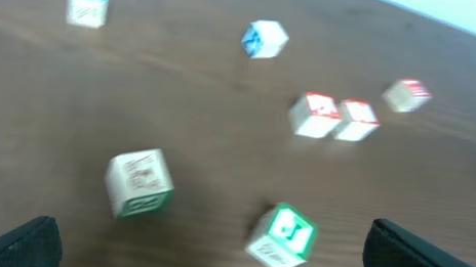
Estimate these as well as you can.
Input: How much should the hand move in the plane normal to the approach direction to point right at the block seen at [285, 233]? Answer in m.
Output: 0.050 to the right; 0.090 down
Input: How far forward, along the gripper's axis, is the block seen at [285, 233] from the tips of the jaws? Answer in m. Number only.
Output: 0.090
